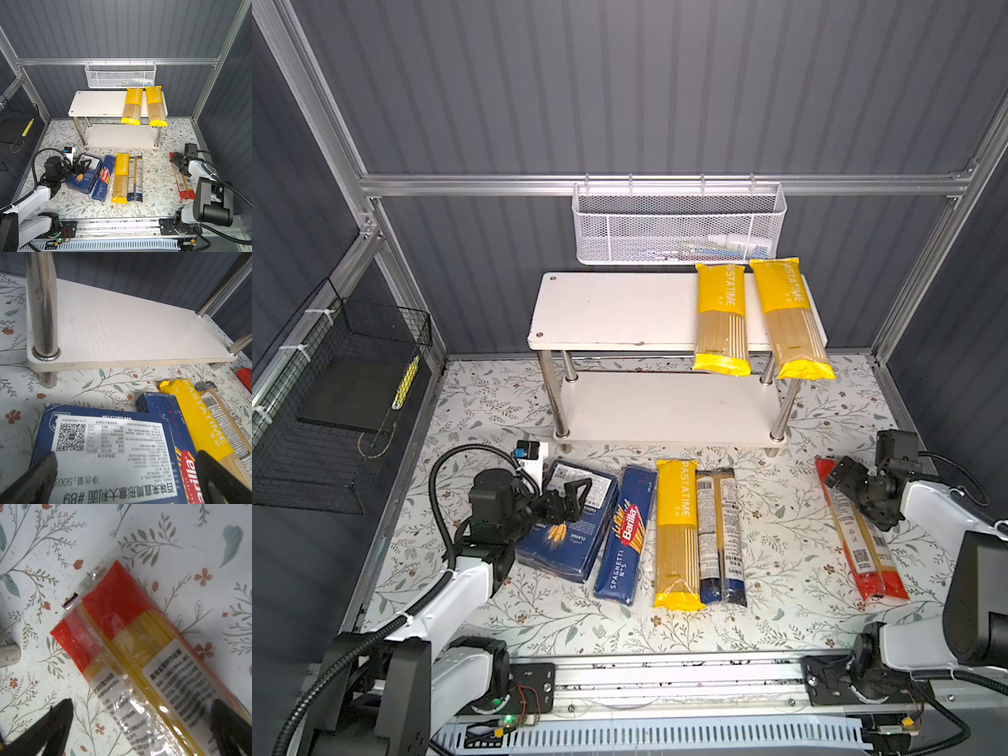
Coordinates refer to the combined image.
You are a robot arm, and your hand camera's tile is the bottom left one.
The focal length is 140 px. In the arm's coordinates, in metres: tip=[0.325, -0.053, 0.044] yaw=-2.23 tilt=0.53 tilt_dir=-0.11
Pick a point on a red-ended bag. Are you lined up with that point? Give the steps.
Red-ended bag: pixel (144, 665)
Spot straight below the gripper: (142, 703)
Offset right in the picture ≈ 0.001 m
Offset up in the picture ≈ 0.025 m
Picture right, in the arm's axes = (cos(yaw), sin(yaw)) = (cos(-2.23), sin(-2.23)) = (-0.612, -0.790)
Picture up, in the arm's axes = (-sin(yaw), cos(yaw)) = (0.790, -0.612)
Move = offset right · picture right + offset up · picture up = 0.001 · (-0.612, -0.790) + 0.025 · (0.790, -0.612) = (0.019, -0.016) m
New position = tip + move = (0.325, -0.053) + (0.019, -0.016) = (0.344, -0.069) m
Distance to move = √(0.019² + (-0.016)²) = 0.025 m
Lined up (within 0.02 m)? 0.025 ≥ 0.02, so no
